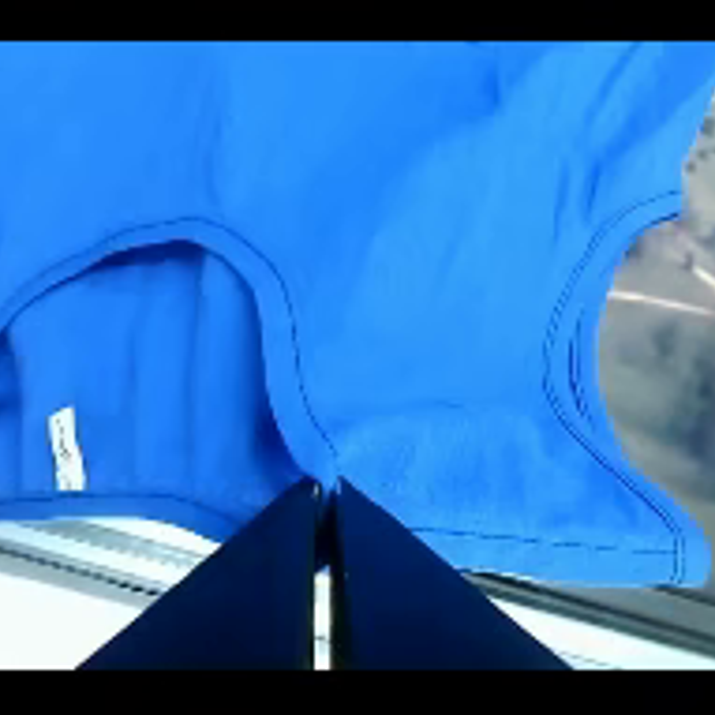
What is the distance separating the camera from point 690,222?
366 mm

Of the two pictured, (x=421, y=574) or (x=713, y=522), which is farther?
(x=713, y=522)

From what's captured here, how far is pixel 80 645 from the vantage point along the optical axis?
1.240 ft

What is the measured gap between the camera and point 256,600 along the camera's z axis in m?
0.118

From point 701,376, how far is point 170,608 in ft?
1.025

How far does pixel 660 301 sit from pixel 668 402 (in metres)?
0.044

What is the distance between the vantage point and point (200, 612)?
11.3 centimetres

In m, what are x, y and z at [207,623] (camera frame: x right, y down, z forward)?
(-0.020, 0.035, 0.110)

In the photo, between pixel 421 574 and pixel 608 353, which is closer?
pixel 421 574

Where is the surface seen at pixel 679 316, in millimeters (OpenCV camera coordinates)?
(136, -17, 370)

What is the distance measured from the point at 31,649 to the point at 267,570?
0.302 metres

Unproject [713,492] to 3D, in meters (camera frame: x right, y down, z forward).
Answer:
(0.156, 0.060, 0.383)

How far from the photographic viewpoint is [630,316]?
1.217 ft

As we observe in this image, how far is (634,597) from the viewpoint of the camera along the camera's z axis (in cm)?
38.6

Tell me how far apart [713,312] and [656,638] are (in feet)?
0.484

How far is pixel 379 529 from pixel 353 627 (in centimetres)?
3.1

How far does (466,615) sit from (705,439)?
1.015 feet

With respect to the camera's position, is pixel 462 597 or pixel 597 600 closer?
pixel 462 597

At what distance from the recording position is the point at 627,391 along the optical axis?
0.375 m

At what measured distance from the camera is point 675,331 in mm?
371

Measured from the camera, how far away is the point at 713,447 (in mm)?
380
